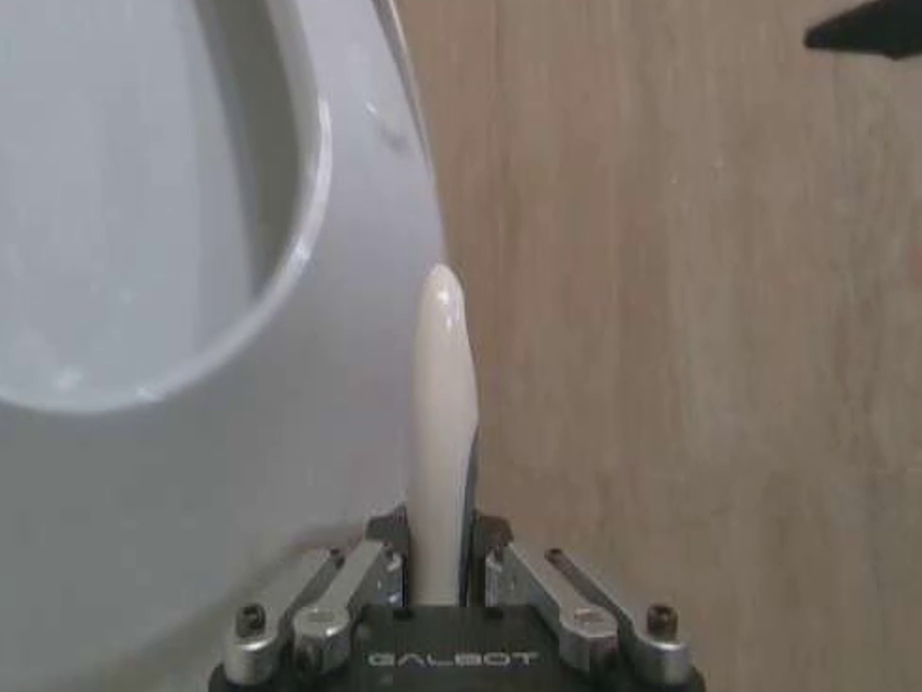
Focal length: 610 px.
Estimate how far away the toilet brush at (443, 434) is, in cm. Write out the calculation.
Actual size ≈ 1.9 cm
Edges: (413, 433), (477, 436)
Size in pixels = √((477 − 413)² + (436 − 433)²) = 64 px
Distance = focal length × actual size / size in pixels = 610 × 1.9 / 64 = 18.1 cm
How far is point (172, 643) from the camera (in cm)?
22.1
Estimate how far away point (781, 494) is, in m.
0.472
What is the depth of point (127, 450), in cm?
18.9
